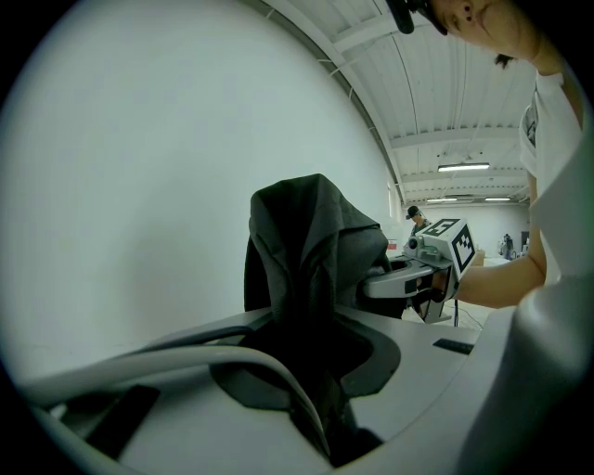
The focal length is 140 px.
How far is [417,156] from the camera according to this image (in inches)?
88.33

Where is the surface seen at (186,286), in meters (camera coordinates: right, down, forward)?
(-0.254, 0.112, 0.259)

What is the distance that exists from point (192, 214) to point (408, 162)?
13.291ft

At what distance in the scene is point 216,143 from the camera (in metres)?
0.305

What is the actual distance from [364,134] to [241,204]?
1.812 meters

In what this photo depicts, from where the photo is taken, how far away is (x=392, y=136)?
185.3cm

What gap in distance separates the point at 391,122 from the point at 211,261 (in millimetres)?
2713

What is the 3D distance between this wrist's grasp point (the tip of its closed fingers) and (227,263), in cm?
29.6

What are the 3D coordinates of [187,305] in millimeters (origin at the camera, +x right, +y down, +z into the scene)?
(-256, 159, 254)

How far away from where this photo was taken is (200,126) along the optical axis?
0.875 feet

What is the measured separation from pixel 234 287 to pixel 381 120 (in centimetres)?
261.2

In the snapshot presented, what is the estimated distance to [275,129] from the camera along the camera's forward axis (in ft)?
1.467

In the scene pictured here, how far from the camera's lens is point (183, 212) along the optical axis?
260 millimetres

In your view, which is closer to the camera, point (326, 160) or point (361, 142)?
point (326, 160)

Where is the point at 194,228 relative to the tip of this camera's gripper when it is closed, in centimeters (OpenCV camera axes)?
(-24.6, -7.2, 16.9)

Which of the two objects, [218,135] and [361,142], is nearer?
[218,135]

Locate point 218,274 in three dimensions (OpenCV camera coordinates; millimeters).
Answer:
(-199, 94, 317)

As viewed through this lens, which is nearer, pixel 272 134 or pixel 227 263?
pixel 227 263

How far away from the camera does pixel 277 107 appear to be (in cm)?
45.1

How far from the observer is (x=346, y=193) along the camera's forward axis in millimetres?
869

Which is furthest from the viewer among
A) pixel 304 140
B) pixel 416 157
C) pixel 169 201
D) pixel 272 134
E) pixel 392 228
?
pixel 416 157

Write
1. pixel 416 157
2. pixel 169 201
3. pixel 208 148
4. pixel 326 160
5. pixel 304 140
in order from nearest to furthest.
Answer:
pixel 169 201 < pixel 208 148 < pixel 304 140 < pixel 326 160 < pixel 416 157

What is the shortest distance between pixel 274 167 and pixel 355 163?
2.911ft

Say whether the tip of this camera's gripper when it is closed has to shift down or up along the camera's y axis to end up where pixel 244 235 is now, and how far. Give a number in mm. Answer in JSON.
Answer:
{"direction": "up", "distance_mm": 58}

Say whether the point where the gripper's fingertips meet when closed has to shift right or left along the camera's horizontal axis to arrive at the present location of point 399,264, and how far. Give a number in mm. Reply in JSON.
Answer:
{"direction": "right", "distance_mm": 161}

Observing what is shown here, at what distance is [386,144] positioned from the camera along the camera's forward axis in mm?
1821

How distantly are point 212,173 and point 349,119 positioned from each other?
1.420m
